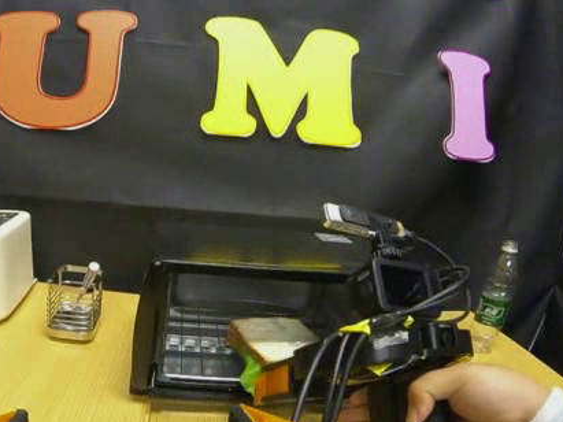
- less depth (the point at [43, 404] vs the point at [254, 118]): the point at [43, 404]
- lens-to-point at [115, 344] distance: 21.2 inches
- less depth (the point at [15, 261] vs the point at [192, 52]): the point at [15, 261]
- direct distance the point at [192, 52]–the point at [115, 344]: 24.4 inches
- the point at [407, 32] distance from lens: 36.0 inches
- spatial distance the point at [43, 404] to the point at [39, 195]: 20.1 inches
